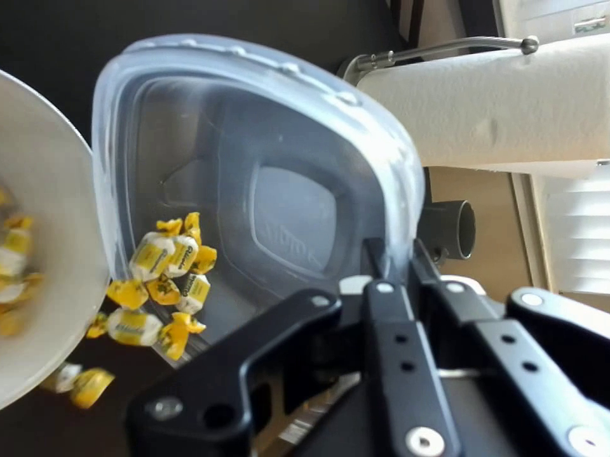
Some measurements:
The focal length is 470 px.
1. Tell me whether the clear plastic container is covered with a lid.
No, the clear plastic container is open.
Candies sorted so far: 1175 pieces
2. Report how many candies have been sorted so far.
So far, 1175 pieces have been sorted.
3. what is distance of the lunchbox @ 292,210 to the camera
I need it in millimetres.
223
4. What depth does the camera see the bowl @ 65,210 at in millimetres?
273
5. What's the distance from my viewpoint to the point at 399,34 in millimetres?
828
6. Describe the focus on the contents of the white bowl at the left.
Blurry and out of focus.
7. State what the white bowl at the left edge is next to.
The white bowl is next to the clear plastic container.
